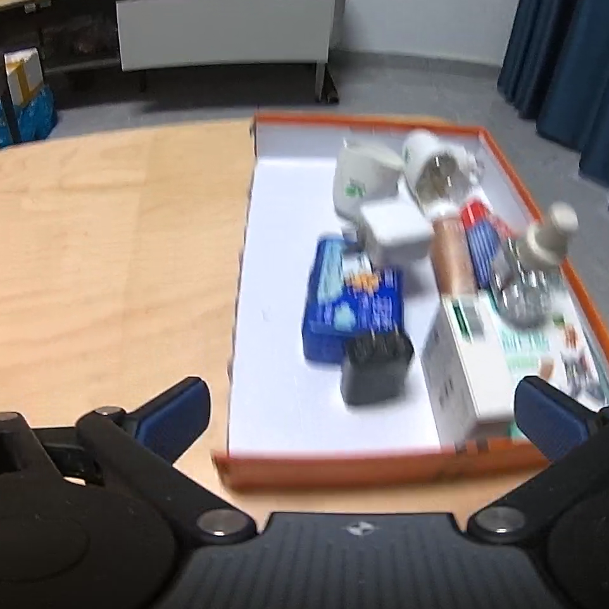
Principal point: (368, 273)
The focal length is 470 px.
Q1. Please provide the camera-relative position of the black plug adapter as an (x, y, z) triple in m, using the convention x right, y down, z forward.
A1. (0.005, 0.050, 0.239)

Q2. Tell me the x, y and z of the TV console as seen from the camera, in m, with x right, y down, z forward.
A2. (-0.372, -0.660, 1.099)

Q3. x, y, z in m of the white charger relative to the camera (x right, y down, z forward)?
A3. (0.017, -0.026, 0.289)

